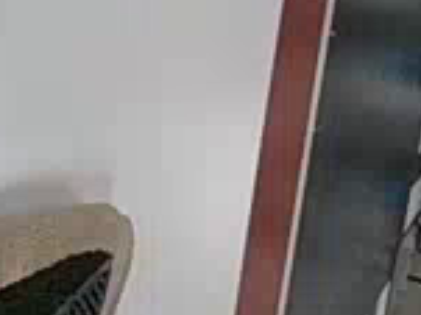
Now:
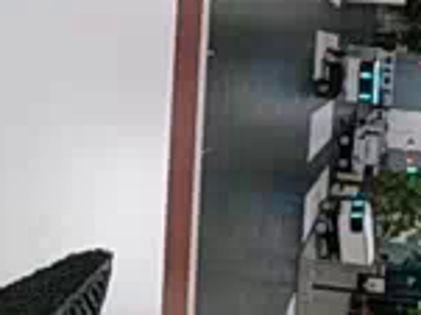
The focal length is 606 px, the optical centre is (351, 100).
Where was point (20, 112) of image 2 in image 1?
[113, 65]
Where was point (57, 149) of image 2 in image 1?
[146, 105]
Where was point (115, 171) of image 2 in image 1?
[205, 135]
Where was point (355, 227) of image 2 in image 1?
out of view
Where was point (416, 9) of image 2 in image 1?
out of view
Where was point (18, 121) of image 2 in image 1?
[109, 73]
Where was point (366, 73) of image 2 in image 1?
out of view
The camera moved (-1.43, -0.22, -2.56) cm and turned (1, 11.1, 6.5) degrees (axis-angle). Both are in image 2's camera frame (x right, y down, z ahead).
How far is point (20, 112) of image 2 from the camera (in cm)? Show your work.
In image 1: (113, 65)
Lens distortion: small
With the camera's turn undone = (113, 65) rotated by (-1, -11.1, -6.5) degrees = (-37, 110)
Shift in x = -37 - 20 = -57 px
Pixels from centre = -37 - 351 = -388 px
Depth = (focal length × move right - pixels from centre × move ahead) / shift = (606 × (-1.43) - (-388) × (-2.56)) / (-57) = (-866.58 - 993.28) / (-57) = -1859.86 / (-57) = 32.6 cm
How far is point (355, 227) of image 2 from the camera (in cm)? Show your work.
In image 1: out of view, so can't triangulate
Estimated depth ≈ 747.5 cm
